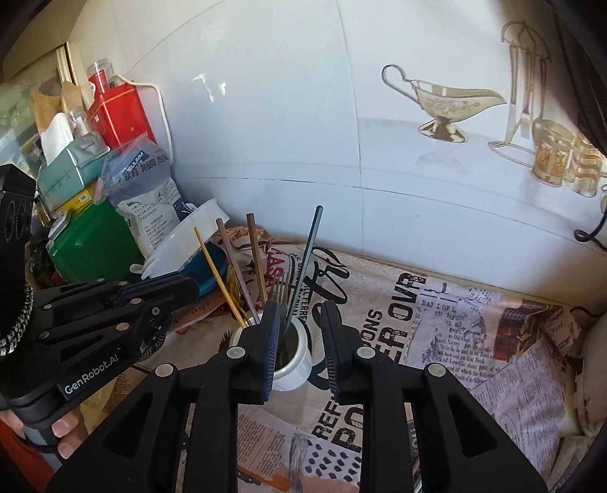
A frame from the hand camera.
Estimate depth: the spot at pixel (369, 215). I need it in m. Depth: 0.316 metres.
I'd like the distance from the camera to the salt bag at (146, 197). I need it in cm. 32.5 centimetres from the camera.
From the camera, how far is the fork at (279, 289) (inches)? That's 16.3 inches.
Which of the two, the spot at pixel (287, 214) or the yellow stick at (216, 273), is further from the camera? The spot at pixel (287, 214).
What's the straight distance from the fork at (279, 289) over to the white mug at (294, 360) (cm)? Somewhere around 19.4 centimetres.
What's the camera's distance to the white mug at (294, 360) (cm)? Approximately 22.8 centimetres.
